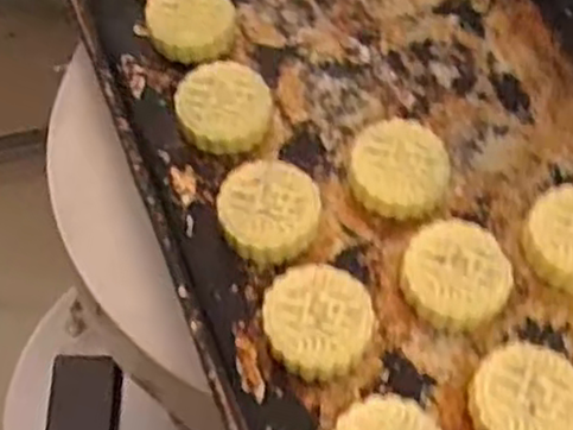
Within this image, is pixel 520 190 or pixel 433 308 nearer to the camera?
pixel 433 308

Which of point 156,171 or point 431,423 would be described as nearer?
point 431,423

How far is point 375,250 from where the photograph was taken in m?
0.588

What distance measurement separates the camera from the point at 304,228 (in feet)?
1.869

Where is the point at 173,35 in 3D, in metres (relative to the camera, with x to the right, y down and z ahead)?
(-0.083, -0.132, 0.648)

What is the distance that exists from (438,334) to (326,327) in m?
0.078

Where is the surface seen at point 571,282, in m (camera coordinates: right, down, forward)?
(0.181, 0.042, 0.568)

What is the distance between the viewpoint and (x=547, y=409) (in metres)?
0.512

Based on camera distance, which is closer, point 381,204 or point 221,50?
point 381,204

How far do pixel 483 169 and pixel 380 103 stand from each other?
0.290 ft

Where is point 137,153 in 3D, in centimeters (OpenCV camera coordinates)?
(-10.0, -4.1, 59.0)

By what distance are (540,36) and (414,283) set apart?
0.259m

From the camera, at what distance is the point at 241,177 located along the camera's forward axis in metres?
0.591

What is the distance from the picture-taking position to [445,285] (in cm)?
55.2

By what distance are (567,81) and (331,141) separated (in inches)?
7.47

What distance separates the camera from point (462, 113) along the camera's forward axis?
0.650 m

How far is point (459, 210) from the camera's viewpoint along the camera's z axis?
60.6 cm

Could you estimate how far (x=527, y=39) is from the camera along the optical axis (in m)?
0.693

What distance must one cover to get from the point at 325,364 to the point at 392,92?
22.7 cm

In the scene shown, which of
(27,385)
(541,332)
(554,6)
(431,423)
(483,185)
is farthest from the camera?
(27,385)

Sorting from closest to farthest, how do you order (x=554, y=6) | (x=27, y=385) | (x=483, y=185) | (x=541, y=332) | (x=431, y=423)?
(x=431, y=423), (x=541, y=332), (x=483, y=185), (x=554, y=6), (x=27, y=385)

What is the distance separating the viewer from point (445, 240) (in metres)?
0.564

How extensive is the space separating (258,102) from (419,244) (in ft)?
0.507
